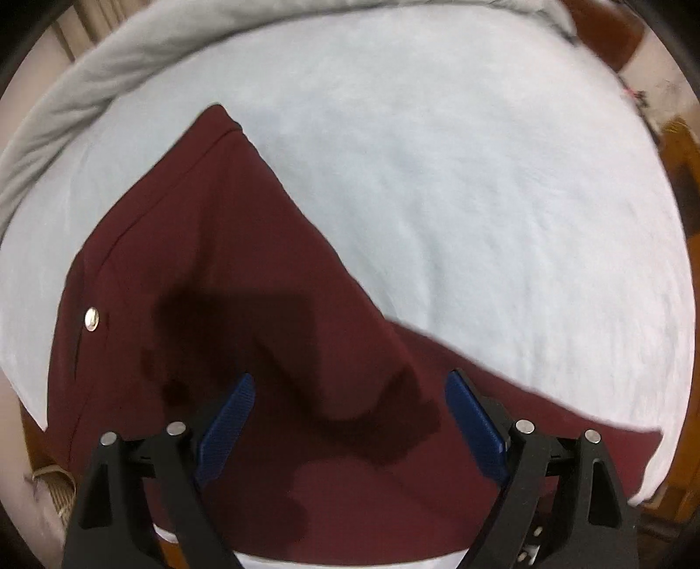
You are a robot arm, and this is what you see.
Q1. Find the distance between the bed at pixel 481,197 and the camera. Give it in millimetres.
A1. It's 208 mm away.

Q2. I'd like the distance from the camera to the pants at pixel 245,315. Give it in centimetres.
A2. Around 16.9 cm.

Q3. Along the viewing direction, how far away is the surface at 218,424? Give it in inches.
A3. About 3.0 in.

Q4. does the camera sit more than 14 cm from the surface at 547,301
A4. yes

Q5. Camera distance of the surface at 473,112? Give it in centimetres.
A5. That's 22.9 cm.

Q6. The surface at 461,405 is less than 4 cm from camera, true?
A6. no

